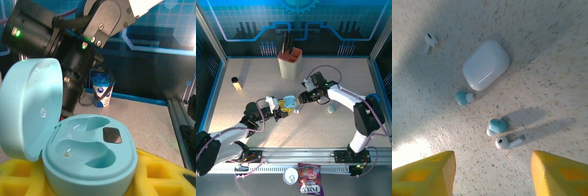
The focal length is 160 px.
- In this picture, how far from the camera is the spot at (x=45, y=73)?
A) 17 centimeters B) 35 centimeters C) 8 centimeters
- C)
- Determine whether the spot at (x=82, y=37) is positioned at a distance of less than 40 centimeters from the camera.
A) No B) Yes
- B)
- how far apart the pale teal charging case located at (x=89, y=153) and the blue-and-white cup located at (x=103, y=89)
A) 105 centimeters B) 50 centimeters
- B)
- Depth ordering question: the blue-and-white cup located at (x=103, y=89) in front of the pale teal charging case located at (x=89, y=153) relative to the camera?
A) Yes B) No
- B)
- So how far away from us is the spot at (x=181, y=88) in this picture?
A) 46 centimeters B) 153 centimeters C) 102 centimeters D) 69 centimeters
- D)
- which one is more distant the spot at (x=124, y=141) or the spot at (x=59, y=27)
A) the spot at (x=59, y=27) B) the spot at (x=124, y=141)
- A)
- What's the as-the-crow-flies distance from the spot at (x=82, y=37) to the spot at (x=45, y=136)?
A) 23 centimeters B) 34 centimeters C) 11 centimeters D) 16 centimeters
- D)
